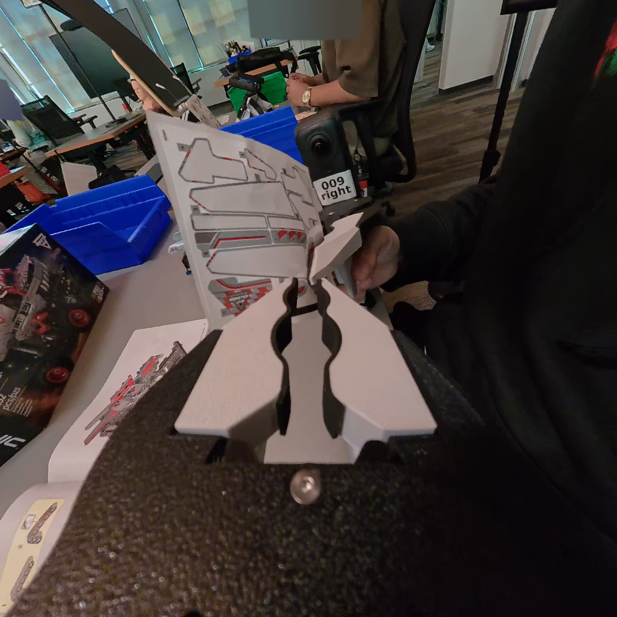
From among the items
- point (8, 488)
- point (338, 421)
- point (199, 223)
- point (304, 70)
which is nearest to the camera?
point (338, 421)

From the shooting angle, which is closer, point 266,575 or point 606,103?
point 266,575

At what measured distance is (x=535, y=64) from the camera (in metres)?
0.198

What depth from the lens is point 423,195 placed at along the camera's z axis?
1.818m

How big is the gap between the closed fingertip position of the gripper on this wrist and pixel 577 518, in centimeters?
21.2

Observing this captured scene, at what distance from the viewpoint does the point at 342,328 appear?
97 mm

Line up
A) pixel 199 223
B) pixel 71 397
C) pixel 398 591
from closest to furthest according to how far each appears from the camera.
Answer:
pixel 398 591 < pixel 199 223 < pixel 71 397

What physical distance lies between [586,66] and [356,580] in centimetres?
28.9

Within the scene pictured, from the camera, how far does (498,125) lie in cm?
75.8

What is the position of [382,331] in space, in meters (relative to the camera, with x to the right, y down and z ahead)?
(0.027, 0.008, 0.096)

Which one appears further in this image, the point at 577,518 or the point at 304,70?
the point at 304,70

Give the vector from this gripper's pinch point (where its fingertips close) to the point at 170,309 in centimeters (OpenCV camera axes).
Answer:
(-21.4, 1.7, 24.9)

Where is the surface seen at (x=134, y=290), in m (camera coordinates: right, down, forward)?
(-0.312, -0.032, 0.464)

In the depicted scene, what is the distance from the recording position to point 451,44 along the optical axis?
9.440 feet

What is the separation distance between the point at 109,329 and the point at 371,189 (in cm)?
117.7

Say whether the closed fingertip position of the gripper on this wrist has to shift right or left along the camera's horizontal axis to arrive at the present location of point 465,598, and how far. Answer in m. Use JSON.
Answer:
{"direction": "right", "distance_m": 0.023}

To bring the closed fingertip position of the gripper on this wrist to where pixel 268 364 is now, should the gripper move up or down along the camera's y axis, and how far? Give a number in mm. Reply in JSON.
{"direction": "down", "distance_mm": 32}

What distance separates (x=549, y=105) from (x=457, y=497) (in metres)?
0.268

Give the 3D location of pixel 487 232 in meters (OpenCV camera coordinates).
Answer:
(0.170, -0.072, 0.245)

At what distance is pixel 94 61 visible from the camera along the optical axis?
383.4 cm

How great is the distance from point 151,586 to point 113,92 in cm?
655.8

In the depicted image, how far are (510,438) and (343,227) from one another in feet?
0.653

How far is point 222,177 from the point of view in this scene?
0.446ft

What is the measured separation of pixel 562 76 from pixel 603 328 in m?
0.172

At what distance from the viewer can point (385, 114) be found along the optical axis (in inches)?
39.89

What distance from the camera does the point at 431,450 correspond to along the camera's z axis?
0.197ft
